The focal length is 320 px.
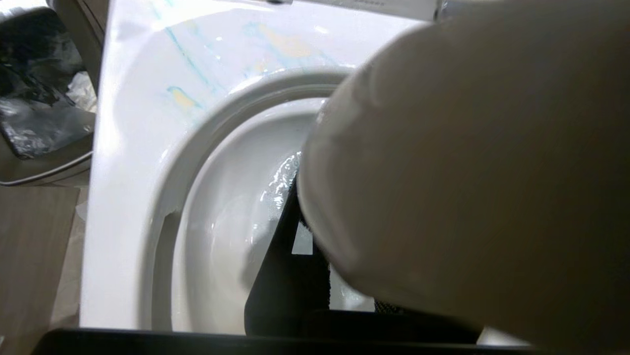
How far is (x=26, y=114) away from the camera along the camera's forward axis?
0.392 m

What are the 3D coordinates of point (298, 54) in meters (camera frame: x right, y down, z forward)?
(-0.015, -0.094, 0.246)

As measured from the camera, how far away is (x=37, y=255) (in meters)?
0.570

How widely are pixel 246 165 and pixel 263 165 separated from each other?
0.95 inches

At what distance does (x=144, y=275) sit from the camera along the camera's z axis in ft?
0.811

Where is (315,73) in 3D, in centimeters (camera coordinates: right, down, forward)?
(-0.1, -8.2, 25.3)

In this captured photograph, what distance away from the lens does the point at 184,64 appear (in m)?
0.246

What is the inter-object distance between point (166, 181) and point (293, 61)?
13.9 cm

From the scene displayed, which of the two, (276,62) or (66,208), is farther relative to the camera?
(66,208)

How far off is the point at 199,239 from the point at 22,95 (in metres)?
0.316

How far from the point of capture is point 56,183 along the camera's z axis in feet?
1.277

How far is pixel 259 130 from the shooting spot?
1.048 feet

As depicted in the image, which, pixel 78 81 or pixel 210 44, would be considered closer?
pixel 210 44

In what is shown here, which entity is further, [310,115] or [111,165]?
[310,115]

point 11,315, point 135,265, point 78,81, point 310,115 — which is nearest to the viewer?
point 135,265

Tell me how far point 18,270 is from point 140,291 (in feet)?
1.600

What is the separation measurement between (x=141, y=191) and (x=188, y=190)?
2.08 inches

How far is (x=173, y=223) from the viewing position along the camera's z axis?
288 millimetres

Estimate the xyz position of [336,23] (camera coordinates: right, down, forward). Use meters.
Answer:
(0.015, -0.118, 0.245)

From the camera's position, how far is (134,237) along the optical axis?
0.798 ft

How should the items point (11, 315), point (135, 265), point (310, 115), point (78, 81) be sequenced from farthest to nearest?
point (11, 315) → point (78, 81) → point (310, 115) → point (135, 265)

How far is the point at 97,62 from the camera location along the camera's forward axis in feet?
1.209

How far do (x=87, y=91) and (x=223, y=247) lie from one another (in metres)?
0.334
